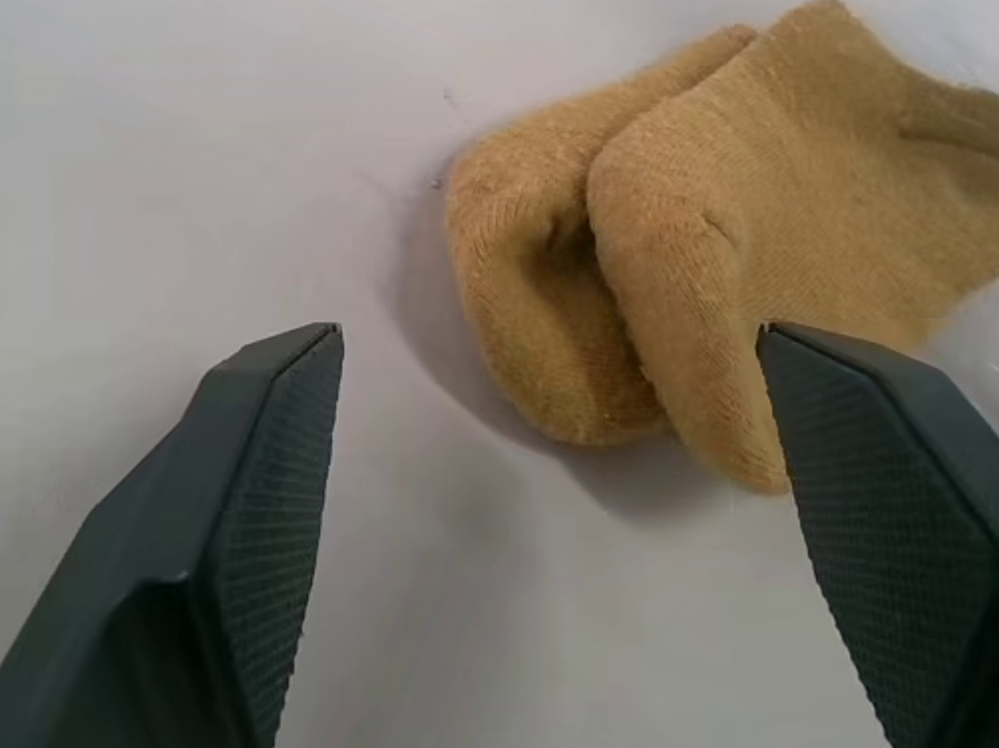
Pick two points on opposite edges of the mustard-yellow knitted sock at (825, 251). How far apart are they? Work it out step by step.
Real size ~ 7.6 cm
Edges: (677, 96), (914, 343)
Size in pixels = sqrt((914 - 677)**2 + (343 - 96)**2) = 342 px
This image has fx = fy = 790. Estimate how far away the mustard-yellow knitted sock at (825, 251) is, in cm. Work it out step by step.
Distance from the camera = focal length * real size / size in pixels = 790 * 7.6 / 342 = 17.6 cm
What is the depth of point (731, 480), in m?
0.127
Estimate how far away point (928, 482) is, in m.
0.066
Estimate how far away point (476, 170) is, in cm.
14.9
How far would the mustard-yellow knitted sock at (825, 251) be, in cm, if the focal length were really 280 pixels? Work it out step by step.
Distance from the camera = focal length * real size / size in pixels = 280 * 7.6 / 342 = 6.2 cm
